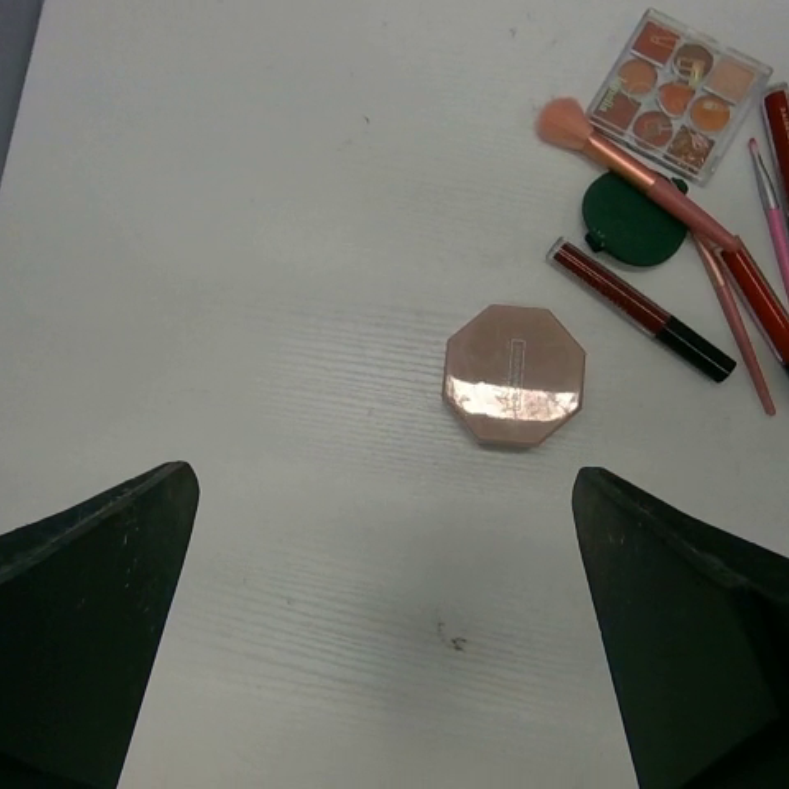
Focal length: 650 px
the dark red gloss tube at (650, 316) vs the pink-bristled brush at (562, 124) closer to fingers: The dark red gloss tube
